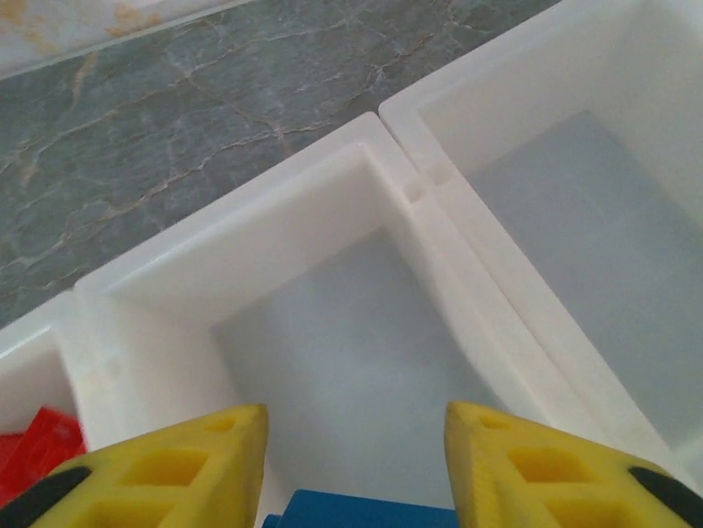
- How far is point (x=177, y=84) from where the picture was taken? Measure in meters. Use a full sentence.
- The camera is separated from point (x=177, y=84) by 0.273 m.
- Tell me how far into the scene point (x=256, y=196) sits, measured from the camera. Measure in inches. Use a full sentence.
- Relative to the camera, point (x=256, y=196) sits at a depth of 5.8 in.
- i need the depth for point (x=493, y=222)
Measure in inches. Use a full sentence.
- The camera is separated from point (x=493, y=222) by 5.1 in.
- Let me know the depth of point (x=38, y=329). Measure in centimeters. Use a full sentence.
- The distance from the camera to point (x=38, y=329) is 14.4 cm.
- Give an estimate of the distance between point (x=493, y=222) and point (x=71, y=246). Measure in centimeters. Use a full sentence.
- Measured in 3D, the distance from point (x=493, y=222) to point (x=71, y=246) is 23.9 cm.
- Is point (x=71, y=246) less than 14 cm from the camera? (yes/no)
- No.
